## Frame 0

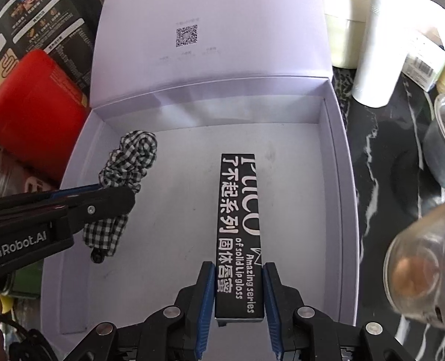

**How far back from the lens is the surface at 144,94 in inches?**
Approximately 7.2in.

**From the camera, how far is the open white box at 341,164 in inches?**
Approximately 4.9in.

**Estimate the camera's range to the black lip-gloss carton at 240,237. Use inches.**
Approximately 4.9in.

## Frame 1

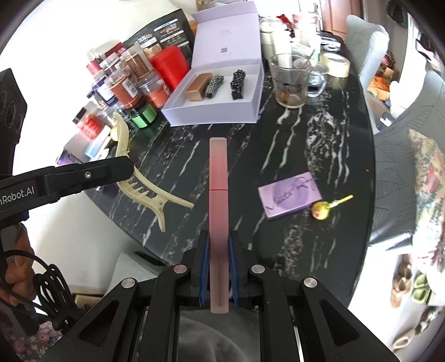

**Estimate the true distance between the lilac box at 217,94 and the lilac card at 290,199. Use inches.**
Approximately 13.6in.

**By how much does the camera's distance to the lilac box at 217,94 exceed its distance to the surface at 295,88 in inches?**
Approximately 5.7in.

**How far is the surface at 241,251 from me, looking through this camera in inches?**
Approximately 3.7in.

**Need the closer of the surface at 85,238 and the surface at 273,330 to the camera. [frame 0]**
The surface at 273,330.

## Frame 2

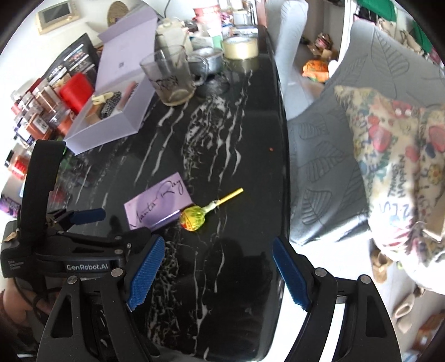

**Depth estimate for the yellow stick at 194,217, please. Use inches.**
Approximately 6.9in.

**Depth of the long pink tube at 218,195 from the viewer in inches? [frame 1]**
Approximately 4.6in.

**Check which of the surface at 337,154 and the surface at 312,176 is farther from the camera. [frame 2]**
The surface at 312,176.

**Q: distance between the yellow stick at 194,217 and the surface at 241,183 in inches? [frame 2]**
Approximately 2.9in.

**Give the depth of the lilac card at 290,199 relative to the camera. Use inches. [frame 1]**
Approximately 9.4in.

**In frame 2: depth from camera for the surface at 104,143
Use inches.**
Approximately 12.2in.

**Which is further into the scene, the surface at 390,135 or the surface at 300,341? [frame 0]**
The surface at 390,135.

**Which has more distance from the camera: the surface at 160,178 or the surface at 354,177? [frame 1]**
The surface at 160,178.

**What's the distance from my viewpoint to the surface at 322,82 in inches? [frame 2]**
Approximately 52.5in.

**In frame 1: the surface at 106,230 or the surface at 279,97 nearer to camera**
The surface at 279,97.

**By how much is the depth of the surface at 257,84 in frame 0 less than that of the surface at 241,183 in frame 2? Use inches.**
1.9in.

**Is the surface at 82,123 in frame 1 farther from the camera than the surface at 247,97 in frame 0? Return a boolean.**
True

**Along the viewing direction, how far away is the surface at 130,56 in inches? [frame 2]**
Approximately 13.3in.

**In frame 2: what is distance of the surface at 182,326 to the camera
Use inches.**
Approximately 5.8in.

